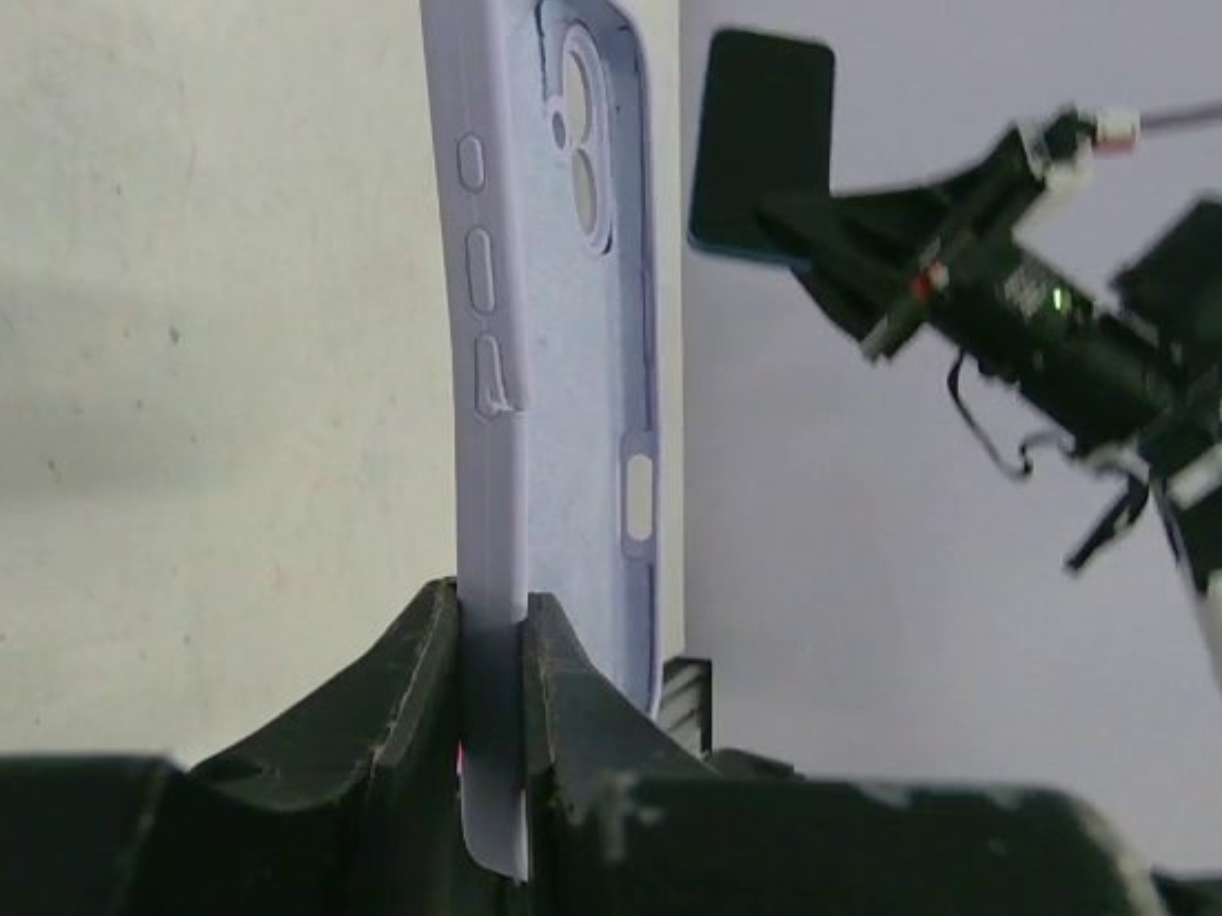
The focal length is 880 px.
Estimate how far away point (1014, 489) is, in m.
0.744
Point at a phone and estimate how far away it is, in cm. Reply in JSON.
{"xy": [764, 140], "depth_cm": 45.0}
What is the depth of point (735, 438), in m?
0.846
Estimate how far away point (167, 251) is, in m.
0.318
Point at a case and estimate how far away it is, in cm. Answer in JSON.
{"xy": [551, 296], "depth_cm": 16.6}
